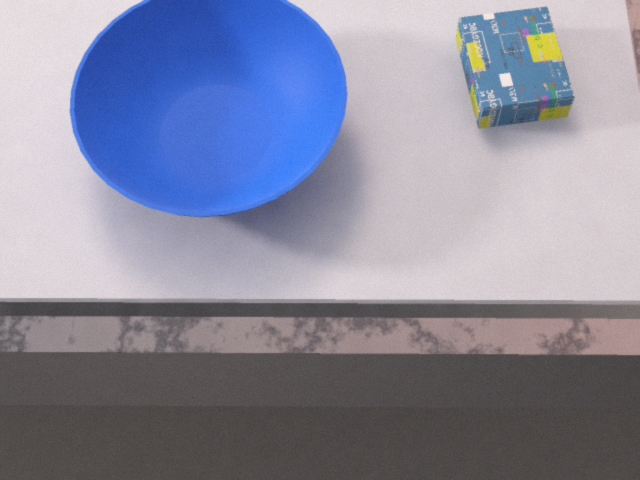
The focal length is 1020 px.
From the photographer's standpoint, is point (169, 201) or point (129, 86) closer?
point (169, 201)

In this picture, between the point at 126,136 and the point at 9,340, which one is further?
the point at 9,340

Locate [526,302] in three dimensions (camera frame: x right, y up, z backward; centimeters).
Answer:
(13.6, -4.1, -67.2)

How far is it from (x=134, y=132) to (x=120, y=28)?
0.073 m

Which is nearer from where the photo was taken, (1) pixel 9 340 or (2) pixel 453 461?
(2) pixel 453 461

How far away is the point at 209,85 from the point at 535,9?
0.802 feet

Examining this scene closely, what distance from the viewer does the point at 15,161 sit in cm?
72.3

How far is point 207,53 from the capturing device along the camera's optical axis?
74.5 cm

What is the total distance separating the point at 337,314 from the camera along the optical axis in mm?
693

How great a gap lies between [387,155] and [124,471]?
1.117ft

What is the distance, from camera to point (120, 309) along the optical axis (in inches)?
27.12

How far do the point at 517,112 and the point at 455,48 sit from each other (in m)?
0.079

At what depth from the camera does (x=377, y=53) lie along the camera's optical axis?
760mm

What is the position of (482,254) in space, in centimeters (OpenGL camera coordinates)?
(11.0, -1.0, -68.7)

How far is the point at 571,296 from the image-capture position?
67.3 centimetres

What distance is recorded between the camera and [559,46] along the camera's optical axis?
0.729 meters

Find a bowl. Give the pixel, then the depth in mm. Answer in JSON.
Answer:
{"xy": [208, 103], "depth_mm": 737}

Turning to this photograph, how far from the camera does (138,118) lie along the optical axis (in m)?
0.726
